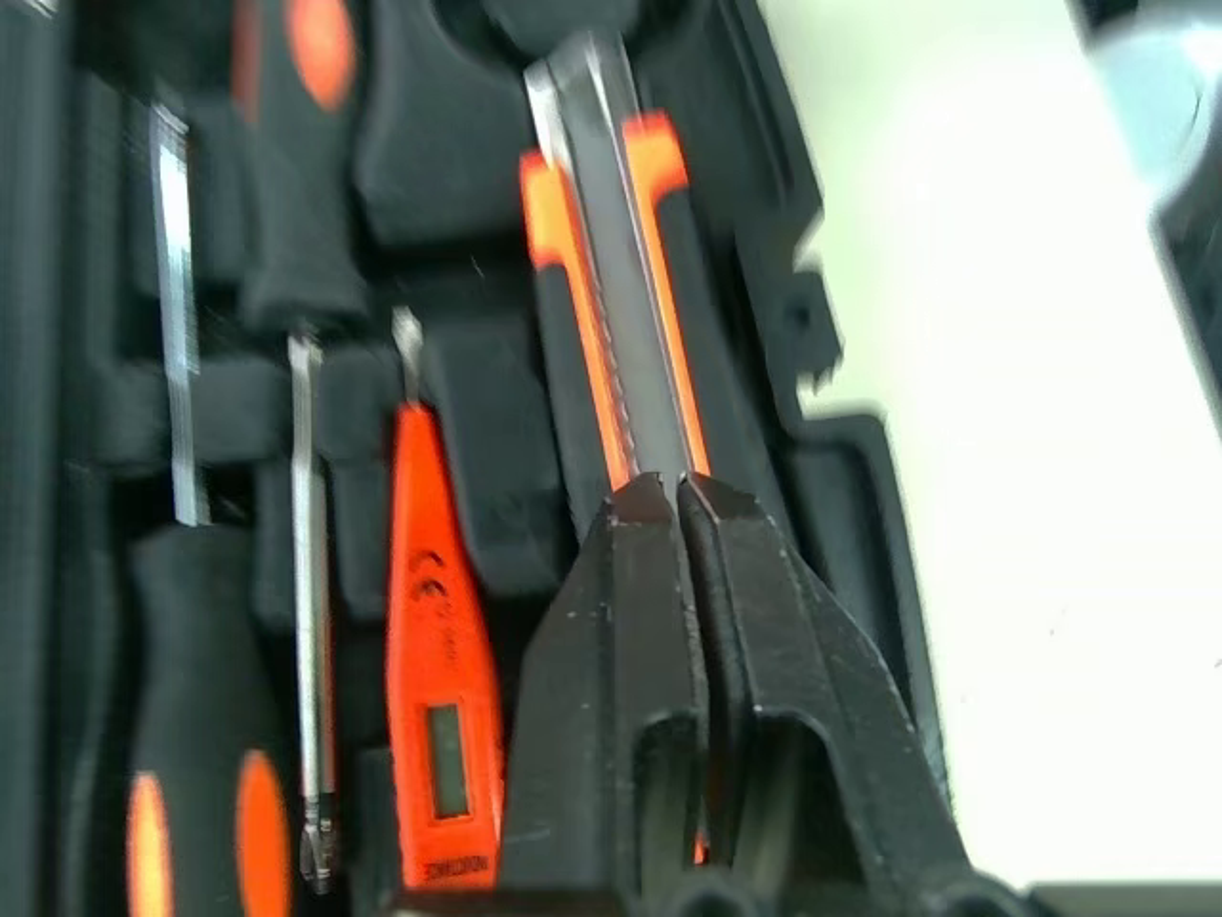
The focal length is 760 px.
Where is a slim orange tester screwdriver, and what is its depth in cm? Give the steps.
Pixel: (434, 669)
Endpoints: (387, 604), (480, 597)
Span in pixels = √((480 - 387)² + (604 - 597)²) = 93 px
Real span ≈ 1.6 cm
Depth = focal length · real span / span in pixels = 760 · 1.6 / 93 = 13.1 cm
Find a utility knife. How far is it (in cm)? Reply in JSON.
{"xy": [606, 287], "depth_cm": 13.5}
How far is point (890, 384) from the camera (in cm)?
15.9
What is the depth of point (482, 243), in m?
0.15
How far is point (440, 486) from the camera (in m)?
0.13
